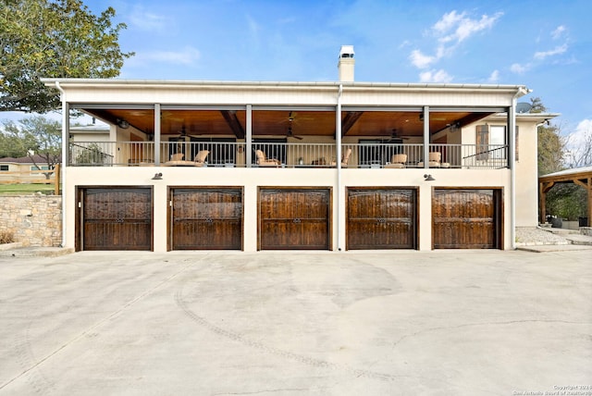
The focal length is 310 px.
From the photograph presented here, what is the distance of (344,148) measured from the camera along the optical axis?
565 inches

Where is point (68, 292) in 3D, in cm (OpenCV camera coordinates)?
(-395, 165, 546)

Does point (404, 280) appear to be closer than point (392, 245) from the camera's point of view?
Yes

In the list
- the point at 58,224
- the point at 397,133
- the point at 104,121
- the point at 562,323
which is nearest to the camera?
the point at 562,323

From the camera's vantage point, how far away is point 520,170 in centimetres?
1317

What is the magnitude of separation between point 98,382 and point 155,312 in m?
1.78

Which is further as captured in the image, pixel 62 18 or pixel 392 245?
pixel 62 18

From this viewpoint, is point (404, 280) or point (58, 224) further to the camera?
point (58, 224)

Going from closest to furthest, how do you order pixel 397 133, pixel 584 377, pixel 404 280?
pixel 584 377
pixel 404 280
pixel 397 133

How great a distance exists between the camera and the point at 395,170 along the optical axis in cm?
1013

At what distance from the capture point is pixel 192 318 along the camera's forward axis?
424 centimetres

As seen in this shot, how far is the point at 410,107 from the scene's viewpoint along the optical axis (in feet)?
33.8

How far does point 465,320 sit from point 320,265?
405 centimetres

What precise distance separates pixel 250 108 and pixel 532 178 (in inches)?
473

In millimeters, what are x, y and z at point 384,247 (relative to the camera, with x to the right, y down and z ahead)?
(2889, 1618, 10250)

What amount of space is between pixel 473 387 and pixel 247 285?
13.4ft

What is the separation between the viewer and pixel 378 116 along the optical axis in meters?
11.2

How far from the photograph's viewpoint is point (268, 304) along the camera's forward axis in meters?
4.81

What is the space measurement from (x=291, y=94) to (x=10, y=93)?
1329 centimetres

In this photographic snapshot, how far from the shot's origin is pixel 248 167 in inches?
391

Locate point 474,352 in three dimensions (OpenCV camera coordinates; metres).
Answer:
(1.85, 1.61, 3.25)

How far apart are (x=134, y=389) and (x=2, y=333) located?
96.6 inches

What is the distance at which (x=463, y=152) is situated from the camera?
13031 mm
